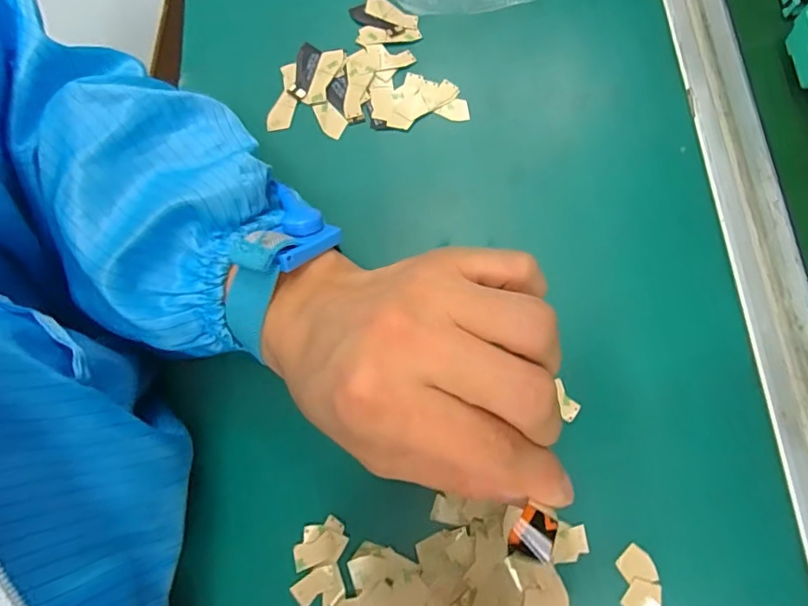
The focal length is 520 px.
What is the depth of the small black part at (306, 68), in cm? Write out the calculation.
Opposite edges: (315, 47), (298, 98)
Real span ≈ 3.2 cm
Span in pixels = √((315 − 298)² + (98 − 47)²) = 54 px
Depth = focal length × real span ÷ span in pixels = 520 × 3.2 ÷ 54 = 30.8 cm
